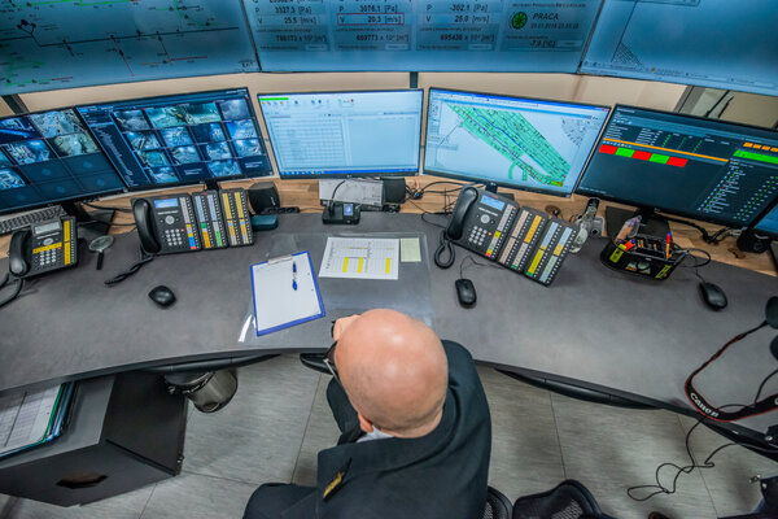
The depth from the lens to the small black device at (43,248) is 4.0ft.
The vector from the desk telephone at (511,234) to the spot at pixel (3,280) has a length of 5.0ft.
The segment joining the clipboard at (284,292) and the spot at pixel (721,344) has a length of 3.9ft.
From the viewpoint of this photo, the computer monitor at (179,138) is 4.2ft away.
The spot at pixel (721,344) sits 3.4ft from the camera.
